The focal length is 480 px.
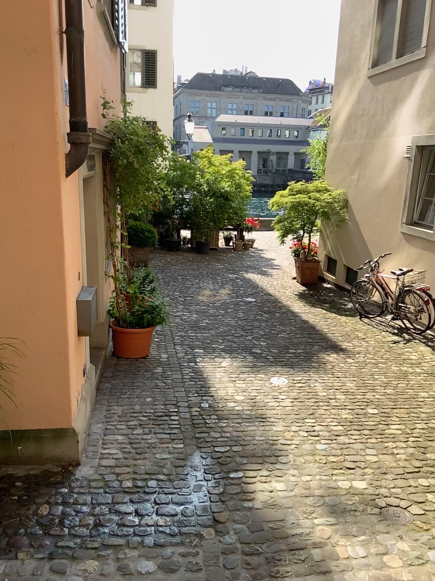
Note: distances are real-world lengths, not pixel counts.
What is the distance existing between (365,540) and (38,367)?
2.24m

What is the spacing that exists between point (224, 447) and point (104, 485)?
3.15 ft

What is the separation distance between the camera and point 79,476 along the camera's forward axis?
319 centimetres

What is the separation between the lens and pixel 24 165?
2.84 metres

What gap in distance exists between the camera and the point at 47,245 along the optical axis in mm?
2941

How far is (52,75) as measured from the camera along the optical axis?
270 centimetres

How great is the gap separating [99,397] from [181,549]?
202 centimetres

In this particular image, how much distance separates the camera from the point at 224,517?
9.50 feet

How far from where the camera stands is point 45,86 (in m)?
2.71

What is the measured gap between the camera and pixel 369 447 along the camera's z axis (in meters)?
3.77

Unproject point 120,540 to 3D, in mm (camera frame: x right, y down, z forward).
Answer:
(-544, 1388, 2670)

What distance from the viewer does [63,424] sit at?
3342 mm

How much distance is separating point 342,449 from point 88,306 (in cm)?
228

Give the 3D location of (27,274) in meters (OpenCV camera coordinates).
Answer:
(-1.19, -0.09, 2.99)

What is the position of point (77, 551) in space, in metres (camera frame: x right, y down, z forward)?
(-0.75, 1.40, 2.57)

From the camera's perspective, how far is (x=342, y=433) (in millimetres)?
3963

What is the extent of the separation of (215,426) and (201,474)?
699mm

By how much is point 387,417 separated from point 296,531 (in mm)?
1819
